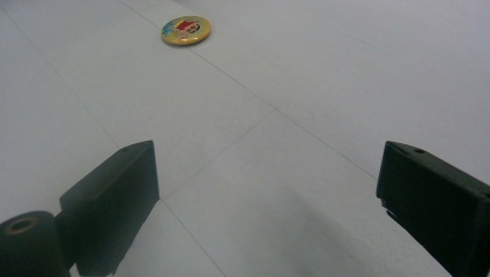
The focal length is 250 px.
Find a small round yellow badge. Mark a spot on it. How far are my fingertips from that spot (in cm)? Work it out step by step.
Where the fingertips would meet: pixel (264, 152), depth ≈ 11.2 cm
Small round yellow badge: pixel (187, 29), depth ≈ 21.6 cm
Forward = object depth - fingertip depth = 21.6 - 11.2 = 10.4 cm
Right of the fingertips ≈ -5.8 cm
Down from the fingertips ≈ -10.1 cm
Distance = sqrt(forward^2 + right^2 + down^2) = sqrt(10.4^2 + (-5.8)^2 + (-10.1)^2) = 15.6 cm
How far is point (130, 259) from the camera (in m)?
0.12
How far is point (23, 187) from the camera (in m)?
0.14
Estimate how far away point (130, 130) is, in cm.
16.4
